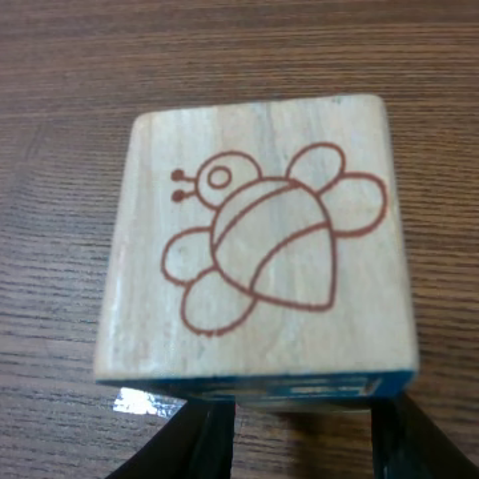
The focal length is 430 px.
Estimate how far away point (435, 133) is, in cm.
15.3
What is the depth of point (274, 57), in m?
0.178
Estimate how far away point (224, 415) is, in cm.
8.5
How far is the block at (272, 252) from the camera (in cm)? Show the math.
Physical size ≈ 3.3 cm
Opposite edges: (109, 264), (402, 243)
Apparent size = √((402 − 109)² + (264 − 243)²) = 294 px
Distance from the camera = focal length × physical size ÷ apparent size = 430 × 3.3 ÷ 294 = 4.8 cm
